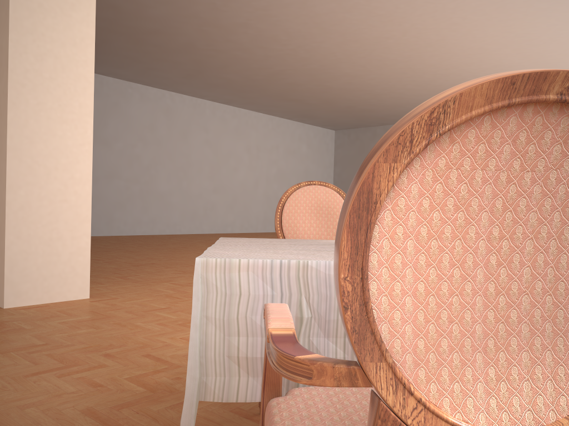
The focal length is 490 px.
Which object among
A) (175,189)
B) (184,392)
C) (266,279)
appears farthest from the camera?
(175,189)

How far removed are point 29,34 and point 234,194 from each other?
39.4 ft

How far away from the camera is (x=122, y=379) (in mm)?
2223

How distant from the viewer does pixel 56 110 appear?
3863 mm

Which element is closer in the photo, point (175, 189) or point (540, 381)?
point (540, 381)

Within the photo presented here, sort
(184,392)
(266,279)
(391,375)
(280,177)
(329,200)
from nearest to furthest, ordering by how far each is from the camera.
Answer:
(391,375) → (266,279) → (184,392) → (329,200) → (280,177)

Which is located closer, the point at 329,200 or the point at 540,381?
the point at 540,381

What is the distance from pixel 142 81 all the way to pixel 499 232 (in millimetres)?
13317

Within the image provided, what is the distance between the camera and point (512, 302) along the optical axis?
0.54 metres

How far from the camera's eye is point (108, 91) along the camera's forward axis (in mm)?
12346

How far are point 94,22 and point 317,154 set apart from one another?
15.0 meters

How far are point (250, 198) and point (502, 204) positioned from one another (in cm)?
1577

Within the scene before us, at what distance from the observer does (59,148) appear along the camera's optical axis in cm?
389

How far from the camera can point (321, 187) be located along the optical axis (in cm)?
235

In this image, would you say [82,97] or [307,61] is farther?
[307,61]

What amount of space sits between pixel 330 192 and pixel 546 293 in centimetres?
181

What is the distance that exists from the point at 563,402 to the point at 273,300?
0.61 metres

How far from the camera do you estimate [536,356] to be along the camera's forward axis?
54 cm

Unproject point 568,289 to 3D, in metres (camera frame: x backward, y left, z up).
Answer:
(-0.54, -0.31, -0.08)

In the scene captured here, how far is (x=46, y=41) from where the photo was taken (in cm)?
379

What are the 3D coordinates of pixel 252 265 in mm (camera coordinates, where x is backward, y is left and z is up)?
(-1050, 68, -99)

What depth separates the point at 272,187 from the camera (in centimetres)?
1699

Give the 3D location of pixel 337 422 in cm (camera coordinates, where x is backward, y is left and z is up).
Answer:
(-82, -9, -34)
